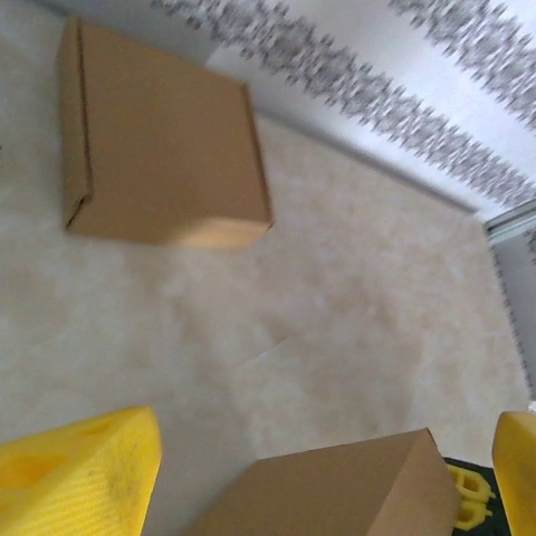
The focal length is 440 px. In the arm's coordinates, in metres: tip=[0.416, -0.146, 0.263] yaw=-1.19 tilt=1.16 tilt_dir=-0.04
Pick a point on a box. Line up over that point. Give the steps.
Box: at (163, 166)
Spot straight below the gripper: (33, 490)
Gap right in the picture ≈ 0.008 m
Gap up in the picture ≈ 0.213 m
Picture right, in the arm's axes = (cos(yaw), sin(yaw)) = (cos(-1.19), sin(-1.19)) = (0.372, -0.928)
Picture up, in the arm's axes = (-sin(yaw), cos(yaw)) = (0.928, 0.372)
Move = gap right × picture right + gap up × picture up = 0.008 × (0.372, -0.928) + 0.213 × (0.928, 0.372) = (0.201, 0.072) m
Target = tip + move = (0.416, -0.146) + (0.201, 0.072) = (0.617, -0.074) m
Distance to move = √(0.201² + 0.072²) = 0.214 m
Lined up to begin with (within 0.02 m)? 0.214 ≥ 0.02, so no
